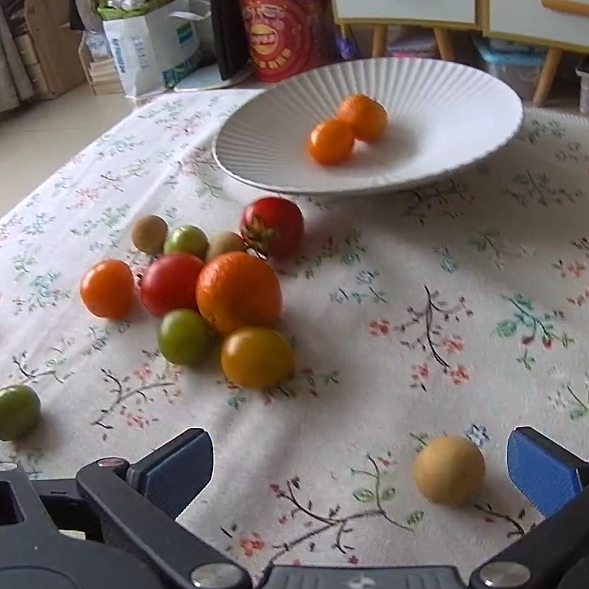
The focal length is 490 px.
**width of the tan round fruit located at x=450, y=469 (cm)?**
2.7 cm

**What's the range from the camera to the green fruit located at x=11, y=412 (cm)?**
20.2 cm

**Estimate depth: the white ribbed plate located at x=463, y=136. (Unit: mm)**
306 mm

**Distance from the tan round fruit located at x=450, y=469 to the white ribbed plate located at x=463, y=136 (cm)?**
22.8 cm

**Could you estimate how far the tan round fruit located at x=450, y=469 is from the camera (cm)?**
16.5 cm

